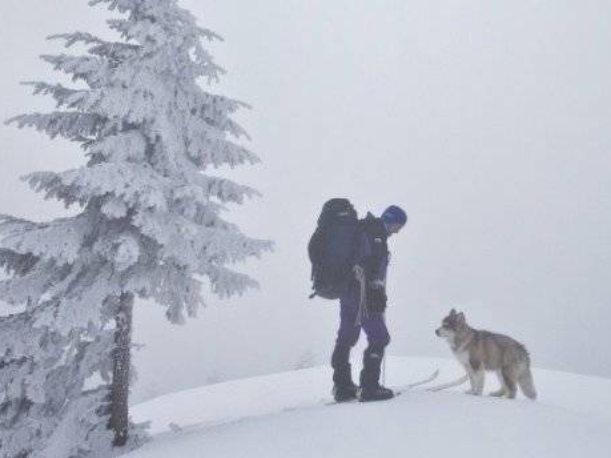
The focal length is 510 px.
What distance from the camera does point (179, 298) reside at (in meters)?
7.94

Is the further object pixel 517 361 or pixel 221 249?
pixel 517 361

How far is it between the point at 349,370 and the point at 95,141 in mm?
5622

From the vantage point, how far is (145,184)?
706 cm

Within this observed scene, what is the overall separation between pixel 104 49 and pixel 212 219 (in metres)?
3.37

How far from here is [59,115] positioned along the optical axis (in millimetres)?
8178

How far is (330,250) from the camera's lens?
7.76 metres

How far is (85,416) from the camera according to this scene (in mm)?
7565

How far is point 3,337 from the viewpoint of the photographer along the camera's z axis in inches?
296

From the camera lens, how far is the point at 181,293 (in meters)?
7.93

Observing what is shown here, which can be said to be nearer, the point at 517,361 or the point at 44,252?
the point at 44,252

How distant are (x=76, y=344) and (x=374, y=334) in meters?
4.68

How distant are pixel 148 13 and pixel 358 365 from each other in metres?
13.3

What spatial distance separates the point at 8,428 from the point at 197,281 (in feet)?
12.3

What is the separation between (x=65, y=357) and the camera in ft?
26.7

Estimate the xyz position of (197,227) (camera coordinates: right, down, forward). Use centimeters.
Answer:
(-159, -3, 758)

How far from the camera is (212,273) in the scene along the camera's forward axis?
323 inches

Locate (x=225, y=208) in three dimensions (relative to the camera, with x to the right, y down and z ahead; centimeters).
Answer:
(-135, -35, 866)

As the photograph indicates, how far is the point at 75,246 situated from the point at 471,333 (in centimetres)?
673

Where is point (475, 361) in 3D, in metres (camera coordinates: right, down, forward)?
(2.98, 2.32, 9.03)
